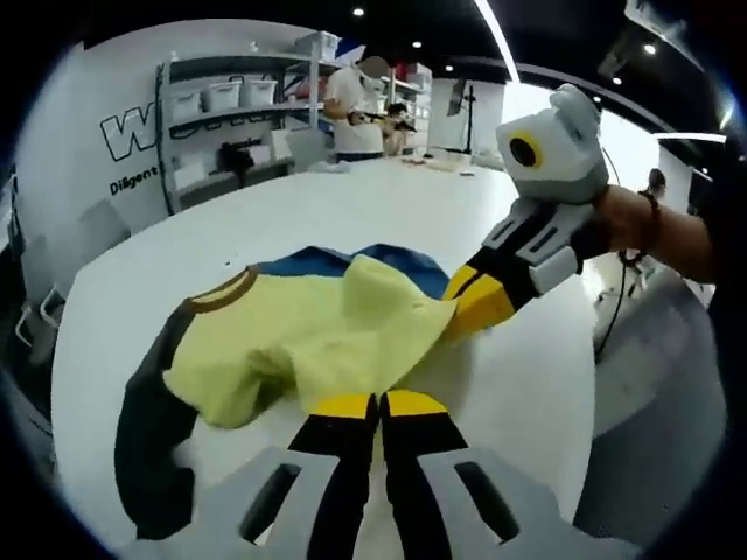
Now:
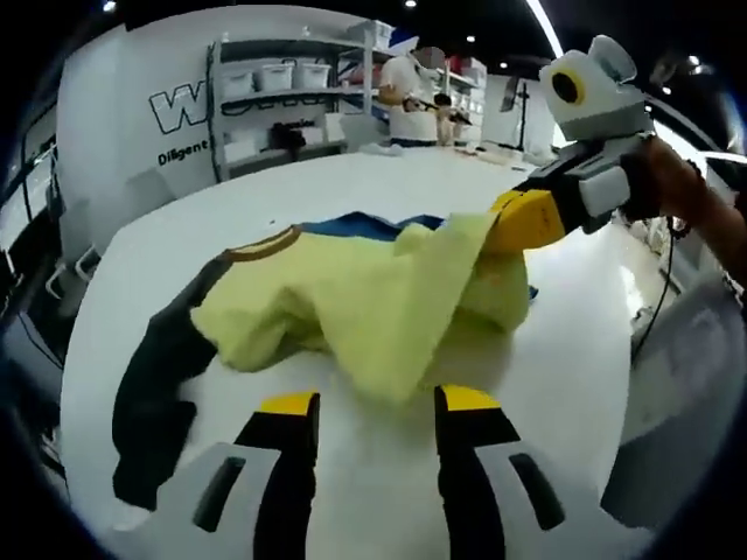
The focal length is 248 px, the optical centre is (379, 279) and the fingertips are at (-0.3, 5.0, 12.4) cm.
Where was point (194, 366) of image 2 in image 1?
[180, 431]
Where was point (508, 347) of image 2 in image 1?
[471, 357]
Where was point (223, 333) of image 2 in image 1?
[201, 394]
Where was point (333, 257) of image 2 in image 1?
[291, 300]
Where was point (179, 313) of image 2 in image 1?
[152, 377]
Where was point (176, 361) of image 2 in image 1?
[163, 428]
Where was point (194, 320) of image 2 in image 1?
[168, 384]
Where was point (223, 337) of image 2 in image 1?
[202, 399]
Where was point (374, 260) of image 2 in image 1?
[331, 301]
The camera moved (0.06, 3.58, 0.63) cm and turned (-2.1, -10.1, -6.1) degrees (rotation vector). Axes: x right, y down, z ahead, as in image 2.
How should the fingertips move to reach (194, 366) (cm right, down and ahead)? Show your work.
Match in image 1: (180, 431)
Lens distortion: too large to triangulate
Estimated depth ≈ 17.5 cm
Right of the camera ≈ -17.4 cm
Down from the camera ≈ 8.2 cm
Offset = (right, down, depth) - fingertips = (-17.4, 8.2, 17.5) - (-0.3, 5.0, 12.4) = (-17.1, 3.2, 5.1) cm
Would closing now pinch that exact spot? no
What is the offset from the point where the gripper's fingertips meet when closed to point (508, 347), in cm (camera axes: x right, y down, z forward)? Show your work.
Match in image 1: (471, 357)
Lens distortion: too large to triangulate
Estimated depth ≈ 21.0 cm
Right of the camera ≈ 12.4 cm
Down from the camera ≈ 6.5 cm
Offset = (right, down, depth) - fingertips = (12.4, 6.5, 21.0) - (-0.3, 5.0, 12.4) = (12.7, 1.5, 8.6) cm
Would closing now pinch that exact spot? no
